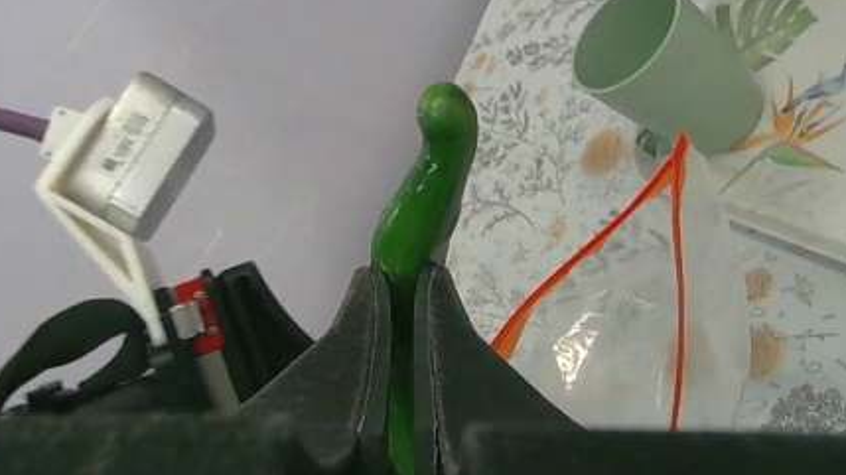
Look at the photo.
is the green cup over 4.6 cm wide yep
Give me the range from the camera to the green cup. about 42.6 cm
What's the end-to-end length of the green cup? about 11.7 cm
